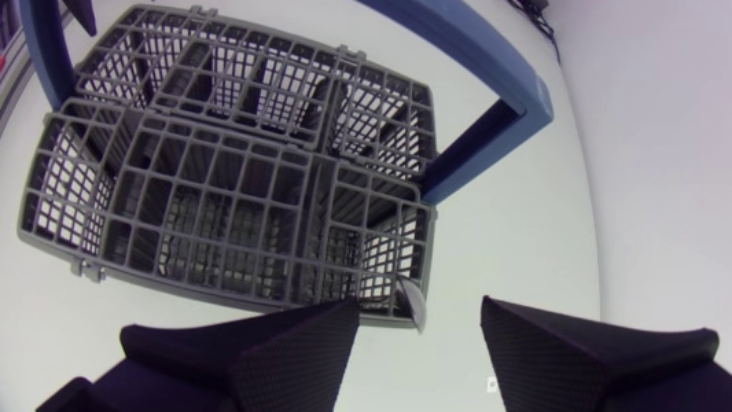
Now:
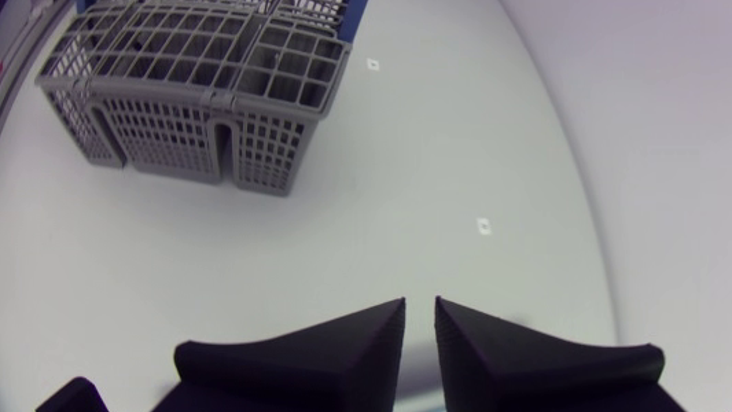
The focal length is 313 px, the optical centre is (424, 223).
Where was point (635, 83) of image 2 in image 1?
[686, 232]
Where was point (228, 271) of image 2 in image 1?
out of view
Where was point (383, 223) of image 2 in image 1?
[394, 385]
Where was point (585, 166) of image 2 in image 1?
[609, 302]
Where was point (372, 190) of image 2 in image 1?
[390, 350]
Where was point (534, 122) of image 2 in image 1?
[573, 254]
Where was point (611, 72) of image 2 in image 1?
[666, 212]
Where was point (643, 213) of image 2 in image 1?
hidden
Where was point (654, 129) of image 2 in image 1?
[688, 289]
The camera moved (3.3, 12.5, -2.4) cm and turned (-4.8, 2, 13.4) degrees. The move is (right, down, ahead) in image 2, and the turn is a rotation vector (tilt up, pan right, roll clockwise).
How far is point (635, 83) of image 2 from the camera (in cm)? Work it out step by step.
Match in image 1: (686, 232)
Lens distortion: too large to triangulate
Estimated depth ≈ 39.5 cm
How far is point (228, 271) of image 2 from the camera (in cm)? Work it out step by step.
Match in image 1: out of view, so can't triangulate
Estimated depth ≈ 20.0 cm
